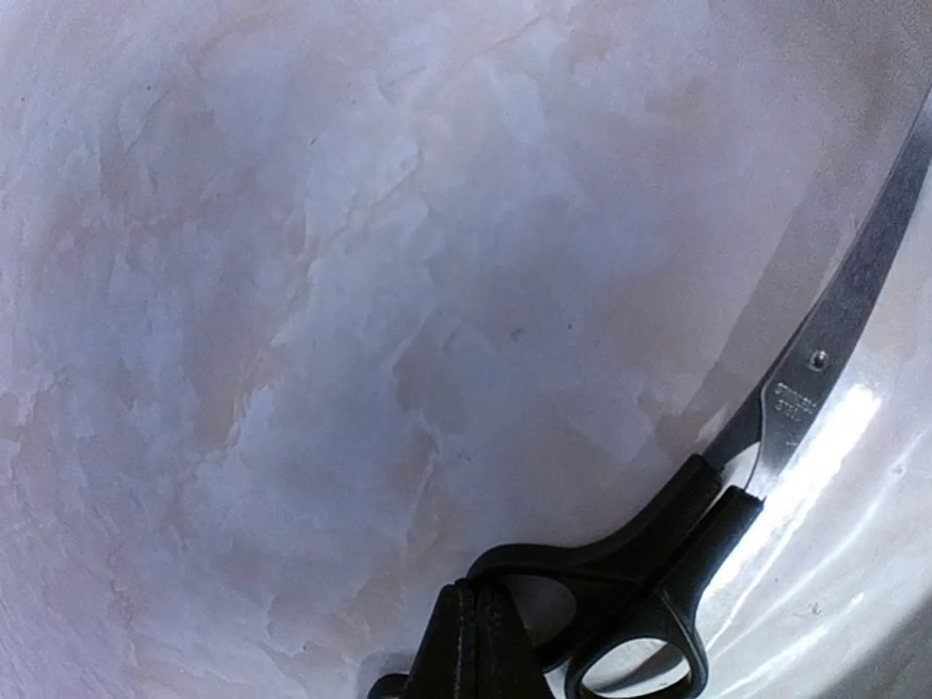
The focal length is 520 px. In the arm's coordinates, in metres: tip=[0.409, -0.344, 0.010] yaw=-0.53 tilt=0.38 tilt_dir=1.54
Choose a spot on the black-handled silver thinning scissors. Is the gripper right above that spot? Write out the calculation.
Black-handled silver thinning scissors: pixel (635, 583)
Spot straight below the gripper: (475, 599)
Error right in the picture ≈ 0.031 m
Error up in the picture ≈ 0.007 m
Picture right, in the arm's axes = (cos(yaw), sin(yaw)) = (cos(-0.53), sin(-0.53)) = (0.863, -0.506)
Picture up, in the arm's axes = (-sin(yaw), cos(yaw)) = (0.506, 0.863)
Move = error right × picture right + error up × picture up = 0.031 × (0.863, -0.506) + 0.007 × (0.506, 0.863) = (0.030, -0.010) m
New position = tip + move = (0.409, -0.344) + (0.030, -0.010) = (0.439, -0.354) m
Distance to move = √(0.030² + (-0.010)²) = 0.032 m
Lined up (within 0.02 m)? 0.032 ≥ 0.02, so no
